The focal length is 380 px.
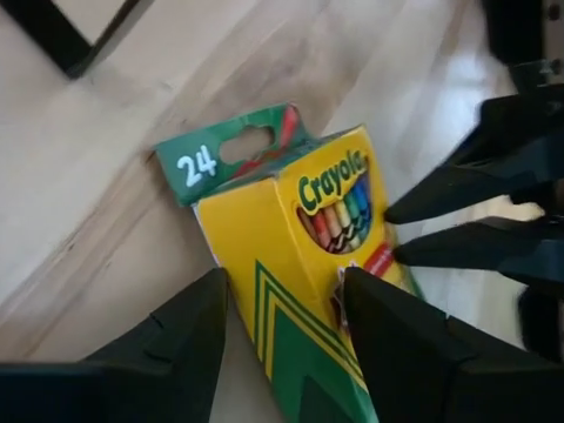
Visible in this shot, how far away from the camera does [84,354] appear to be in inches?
2.87

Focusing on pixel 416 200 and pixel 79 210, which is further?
pixel 416 200

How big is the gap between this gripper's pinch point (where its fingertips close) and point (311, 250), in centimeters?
1.9

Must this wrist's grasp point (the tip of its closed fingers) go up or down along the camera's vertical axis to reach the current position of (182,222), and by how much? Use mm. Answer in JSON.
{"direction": "up", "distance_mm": 17}

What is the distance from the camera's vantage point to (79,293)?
7.4 cm

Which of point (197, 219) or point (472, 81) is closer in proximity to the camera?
point (197, 219)

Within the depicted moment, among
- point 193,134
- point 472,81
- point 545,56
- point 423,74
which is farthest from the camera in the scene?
point 472,81

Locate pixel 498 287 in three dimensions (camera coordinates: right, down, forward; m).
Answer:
(0.135, 0.047, 0.246)

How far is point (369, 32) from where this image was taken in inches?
6.67

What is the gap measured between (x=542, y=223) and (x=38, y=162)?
0.515 feet

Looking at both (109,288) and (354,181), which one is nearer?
(109,288)

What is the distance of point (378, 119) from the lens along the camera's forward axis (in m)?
0.165

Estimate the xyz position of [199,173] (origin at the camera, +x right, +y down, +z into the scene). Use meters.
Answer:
(-0.021, -0.010, 0.097)

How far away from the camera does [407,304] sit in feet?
0.270

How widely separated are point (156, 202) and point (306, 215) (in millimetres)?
36

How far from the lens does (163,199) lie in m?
0.089

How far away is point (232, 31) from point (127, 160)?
5.4 centimetres

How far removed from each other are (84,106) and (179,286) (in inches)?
1.80

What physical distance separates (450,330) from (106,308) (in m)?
0.068

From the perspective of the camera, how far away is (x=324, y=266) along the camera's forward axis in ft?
0.325

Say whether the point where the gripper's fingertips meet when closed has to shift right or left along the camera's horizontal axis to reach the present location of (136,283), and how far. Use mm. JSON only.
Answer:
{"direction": "left", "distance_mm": 34}

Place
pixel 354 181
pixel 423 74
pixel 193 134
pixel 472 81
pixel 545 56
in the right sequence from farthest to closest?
pixel 472 81
pixel 423 74
pixel 545 56
pixel 354 181
pixel 193 134

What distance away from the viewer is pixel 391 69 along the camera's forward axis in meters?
0.180

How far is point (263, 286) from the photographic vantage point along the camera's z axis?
0.096 metres

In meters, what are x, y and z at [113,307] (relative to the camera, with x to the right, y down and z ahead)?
(-0.036, 0.020, 0.078)

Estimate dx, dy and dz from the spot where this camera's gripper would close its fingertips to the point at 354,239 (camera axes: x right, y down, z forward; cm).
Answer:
(1.9, -1.2, 0.4)
